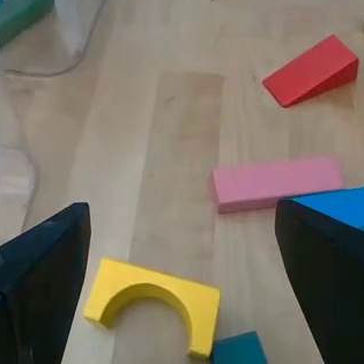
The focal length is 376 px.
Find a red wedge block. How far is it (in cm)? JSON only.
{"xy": [311, 69], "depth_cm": 26.2}
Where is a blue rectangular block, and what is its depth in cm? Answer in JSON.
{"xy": [359, 205], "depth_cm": 20.8}
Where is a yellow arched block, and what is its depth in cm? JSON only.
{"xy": [158, 276], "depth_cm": 17.6}
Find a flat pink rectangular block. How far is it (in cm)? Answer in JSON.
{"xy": [274, 183], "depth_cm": 21.8}
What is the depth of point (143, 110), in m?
0.27
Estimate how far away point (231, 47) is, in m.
0.29
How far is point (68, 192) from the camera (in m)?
0.23
